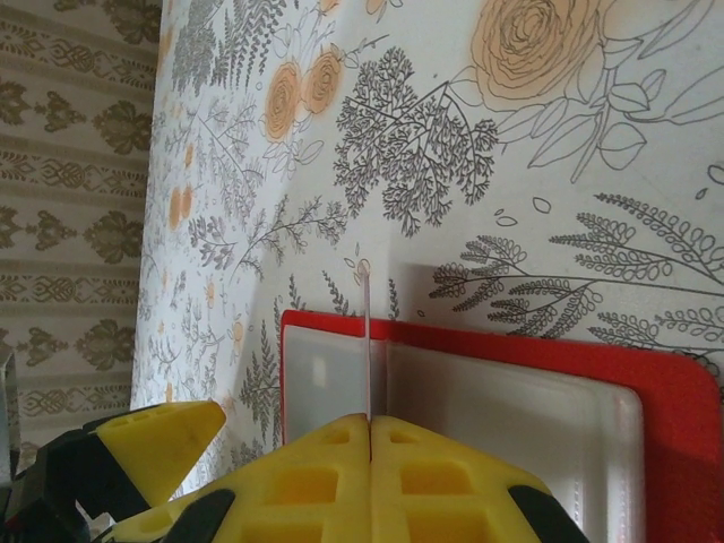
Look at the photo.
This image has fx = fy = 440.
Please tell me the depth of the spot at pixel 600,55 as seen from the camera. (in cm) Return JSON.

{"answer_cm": 9.6}

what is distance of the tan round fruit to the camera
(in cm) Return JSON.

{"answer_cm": null}

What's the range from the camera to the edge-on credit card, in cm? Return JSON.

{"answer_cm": 14.3}

